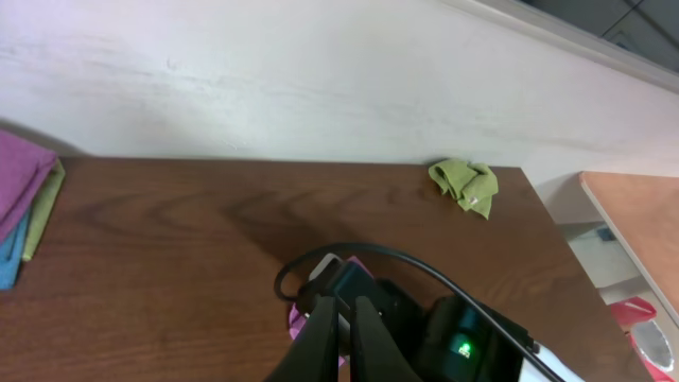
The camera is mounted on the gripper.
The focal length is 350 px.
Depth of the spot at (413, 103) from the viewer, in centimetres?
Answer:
66.8
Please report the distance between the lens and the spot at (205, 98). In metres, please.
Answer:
0.522
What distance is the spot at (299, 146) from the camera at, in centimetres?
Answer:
67.4
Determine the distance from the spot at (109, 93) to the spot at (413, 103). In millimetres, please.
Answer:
500
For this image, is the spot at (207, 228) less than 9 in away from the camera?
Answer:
nope
